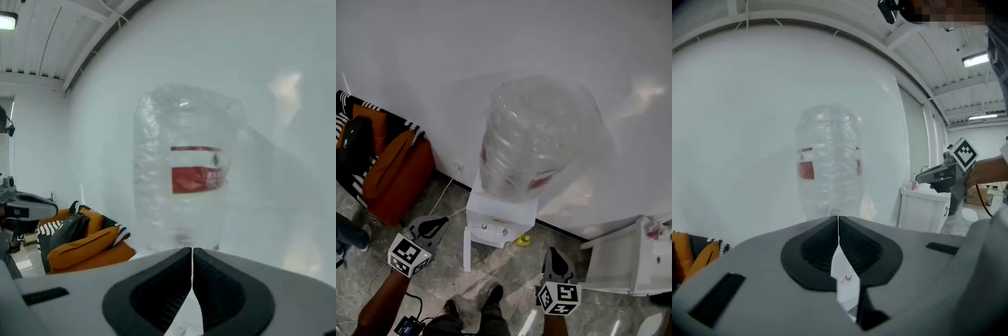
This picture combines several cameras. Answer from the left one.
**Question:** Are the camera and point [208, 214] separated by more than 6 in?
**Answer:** yes

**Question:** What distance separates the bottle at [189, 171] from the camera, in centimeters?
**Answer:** ~28.6 cm

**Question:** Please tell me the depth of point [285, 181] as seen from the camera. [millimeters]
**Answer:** ~378 mm

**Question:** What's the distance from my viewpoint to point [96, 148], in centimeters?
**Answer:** ~137.5 cm

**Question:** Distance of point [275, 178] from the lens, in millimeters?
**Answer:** ~402 mm

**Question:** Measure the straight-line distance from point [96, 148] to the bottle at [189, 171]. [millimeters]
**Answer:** ~1344 mm

